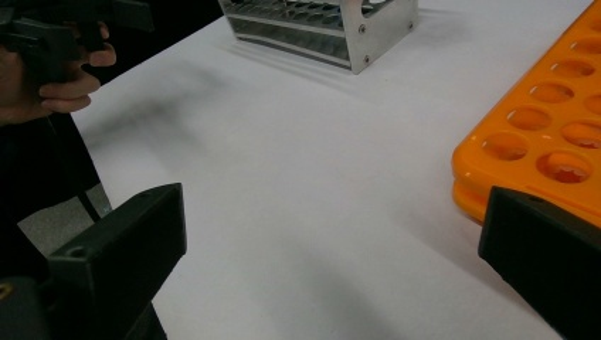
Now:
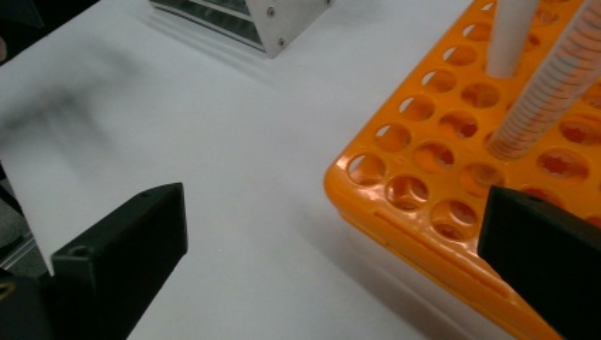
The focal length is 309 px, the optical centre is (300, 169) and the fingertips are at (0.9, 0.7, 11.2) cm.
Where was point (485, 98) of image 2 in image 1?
out of view
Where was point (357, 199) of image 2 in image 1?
[501, 173]
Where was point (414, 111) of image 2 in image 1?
[548, 95]
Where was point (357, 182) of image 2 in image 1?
[497, 158]
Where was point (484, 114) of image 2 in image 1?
out of view
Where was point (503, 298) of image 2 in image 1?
out of view
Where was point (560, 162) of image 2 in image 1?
out of view
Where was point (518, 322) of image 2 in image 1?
out of view
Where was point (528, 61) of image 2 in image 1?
out of view
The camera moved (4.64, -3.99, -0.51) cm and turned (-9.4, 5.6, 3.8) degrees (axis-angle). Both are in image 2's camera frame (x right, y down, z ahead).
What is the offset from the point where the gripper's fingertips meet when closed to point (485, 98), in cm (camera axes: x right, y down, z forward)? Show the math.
Same point in image 1: out of view, so can't triangulate
Depth by eye ≈ 15.8 cm
Right of the camera ≈ 9.6 cm
Down from the camera ≈ -3.7 cm
From the fingertips = (right, down, depth) − fingertips = (9.6, -3.7, 15.8) − (0.9, 0.7, 11.2) = (8.7, -4.4, 4.6) cm
Between the fingers? no
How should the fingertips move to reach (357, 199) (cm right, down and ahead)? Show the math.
Same point in image 1: (501, 173)
Lens distortion: small
Corrected for the turn = (501, 173) rotated by (9.4, -5.6, -3.8) degrees = (461, 111)
Shift in x = 461 − 357 = 104 px
Pixels from centre = 461 − 300 = 161 px
Depth = (focal length × move right − pixels from centre × move ahead) / shift = (309 × 4.64 − 161 × (-0.51)) / 104 = (1433.76 − (-82.11)) / 104 = 1515.87 / 104 = 14.6 cm
Right of the camera = (x − centre x) × depth / focal length = (357 − 300) × 14.6 / 309 = 2.7 cm
Down from the camera = (y − centre y) × depth / focal length = (199 − 169) × 14.6 / 309 = 1.4 cm
From the fingertips = (right, down, depth) − fingertips = (2.7, 1.4, 14.6) − (0.9, 0.7, 11.2) = (1.8, 0.7, 3.4) cm
Between the fingers? no
